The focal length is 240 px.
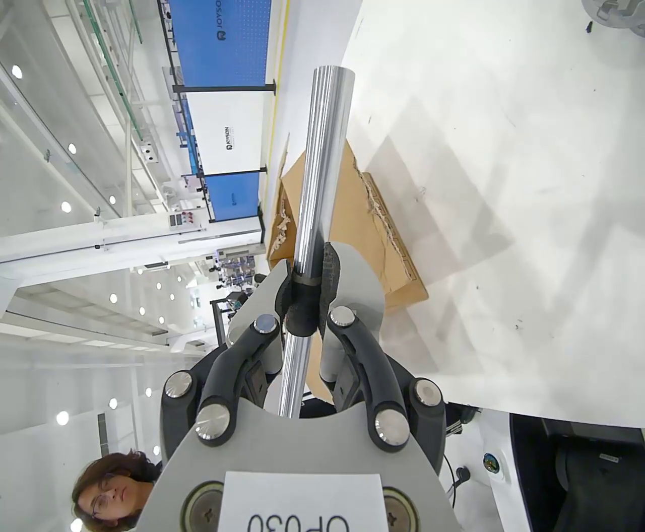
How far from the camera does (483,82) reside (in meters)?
0.217

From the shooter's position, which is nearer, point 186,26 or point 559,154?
point 559,154

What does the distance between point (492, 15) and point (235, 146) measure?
154.56 inches

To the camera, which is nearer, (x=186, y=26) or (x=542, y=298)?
(x=542, y=298)

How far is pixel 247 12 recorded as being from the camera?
85.31 inches

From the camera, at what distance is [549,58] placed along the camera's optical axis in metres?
0.162

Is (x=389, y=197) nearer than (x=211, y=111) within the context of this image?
Yes

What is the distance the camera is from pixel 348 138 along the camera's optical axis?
1.542ft

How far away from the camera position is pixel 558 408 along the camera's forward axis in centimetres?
19.6

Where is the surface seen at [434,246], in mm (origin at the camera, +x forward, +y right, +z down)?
(319, 167, -12)

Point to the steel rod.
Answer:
(317, 191)

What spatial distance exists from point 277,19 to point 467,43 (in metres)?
3.063

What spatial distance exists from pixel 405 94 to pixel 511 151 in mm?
169

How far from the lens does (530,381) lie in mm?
222

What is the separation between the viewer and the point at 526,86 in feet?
0.602

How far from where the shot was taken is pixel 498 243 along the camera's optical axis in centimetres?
23.7

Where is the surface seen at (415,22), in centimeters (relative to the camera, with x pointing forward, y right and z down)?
(27.0, 13.0, -28.2)

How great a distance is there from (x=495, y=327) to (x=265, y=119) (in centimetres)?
389.7
